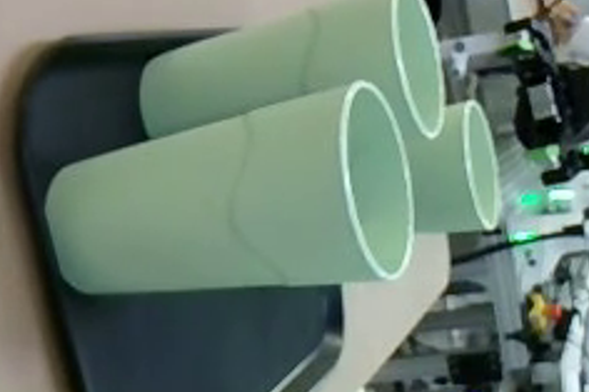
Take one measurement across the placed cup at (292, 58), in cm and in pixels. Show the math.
Real span ≈ 16.1 cm
Opposite edges: (155, 58), (438, 58)
Span in the image = 438 - 155 = 283 px
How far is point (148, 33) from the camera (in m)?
0.491
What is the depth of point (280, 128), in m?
0.366
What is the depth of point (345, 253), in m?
0.361
